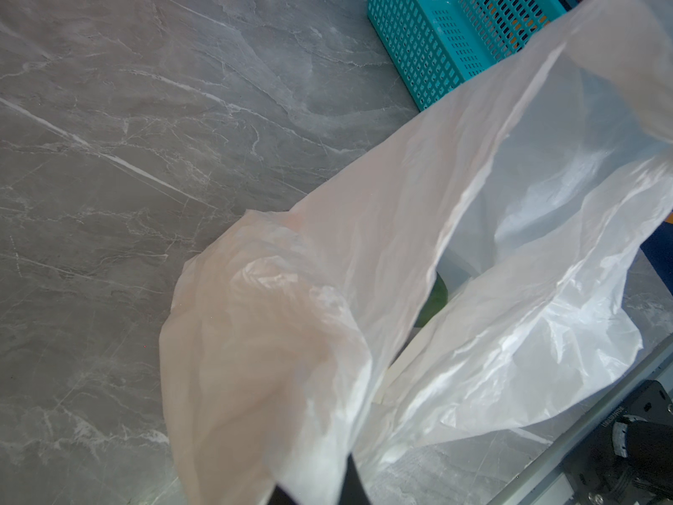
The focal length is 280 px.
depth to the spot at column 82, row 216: 27.0 cm
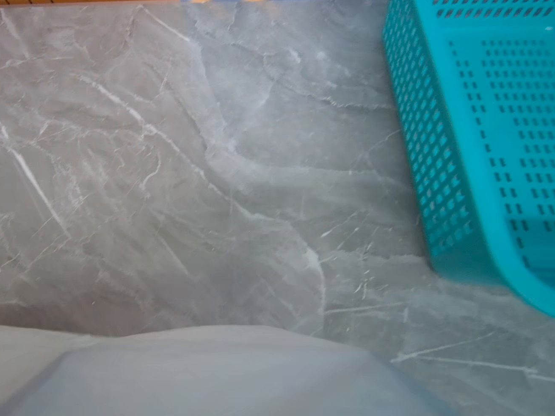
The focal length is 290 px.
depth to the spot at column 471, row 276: 23.0 cm
